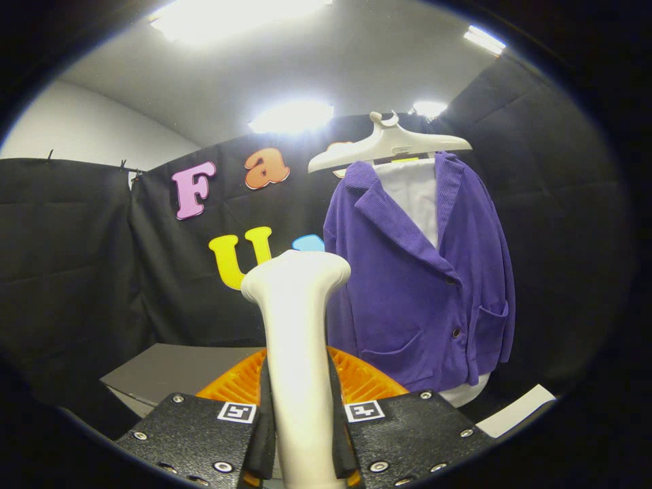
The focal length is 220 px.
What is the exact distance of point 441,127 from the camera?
3.466 feet

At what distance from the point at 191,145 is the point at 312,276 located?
11.094 ft

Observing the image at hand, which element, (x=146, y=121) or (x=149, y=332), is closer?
(x=149, y=332)

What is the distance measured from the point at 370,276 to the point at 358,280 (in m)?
0.021

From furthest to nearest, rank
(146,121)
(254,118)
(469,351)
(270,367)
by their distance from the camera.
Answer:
(254,118)
(146,121)
(469,351)
(270,367)

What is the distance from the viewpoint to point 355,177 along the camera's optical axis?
0.379 meters

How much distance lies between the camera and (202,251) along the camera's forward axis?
946 mm

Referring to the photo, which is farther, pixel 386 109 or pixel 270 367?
pixel 386 109

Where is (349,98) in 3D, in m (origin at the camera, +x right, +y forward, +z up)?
(0.383, 2.316, 2.208)

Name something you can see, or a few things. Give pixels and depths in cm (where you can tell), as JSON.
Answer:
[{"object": "grey counter", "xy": [174, 370], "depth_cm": 35.2}, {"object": "purple jacket", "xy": [422, 278], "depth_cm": 35.4}, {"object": "white garment steamer", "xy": [297, 305], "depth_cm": 13.0}, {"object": "pale flat strip", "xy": [516, 409]}, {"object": "white hanger", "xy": [392, 144]}]

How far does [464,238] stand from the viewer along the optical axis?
0.351 meters

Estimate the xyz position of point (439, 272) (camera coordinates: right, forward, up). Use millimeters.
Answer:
(197, 345, -53)

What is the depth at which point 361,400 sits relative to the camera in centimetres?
7.0

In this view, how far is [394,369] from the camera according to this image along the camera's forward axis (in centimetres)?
35.2

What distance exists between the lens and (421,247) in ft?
1.122

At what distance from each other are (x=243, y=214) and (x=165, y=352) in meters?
0.770

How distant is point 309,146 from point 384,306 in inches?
38.56

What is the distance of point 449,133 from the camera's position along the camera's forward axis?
0.992m
